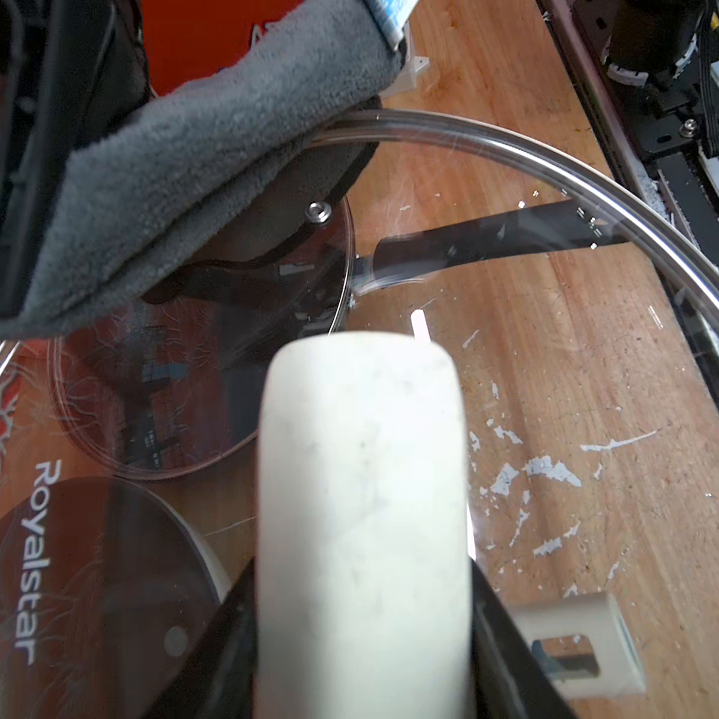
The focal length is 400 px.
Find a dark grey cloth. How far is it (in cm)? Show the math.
Position in the image: (162, 183)
Endpoints: (115, 132), (183, 262)
Size in the image = √((183 - 115)² + (262 - 132)²) = 147 px
Physical size ≈ 3.7 cm
Depth = focal length × physical size / size in the image = 400 × 3.7 / 147 = 10.1 cm
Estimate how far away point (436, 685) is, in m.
0.070
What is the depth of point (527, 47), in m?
0.421
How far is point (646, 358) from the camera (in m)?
0.297
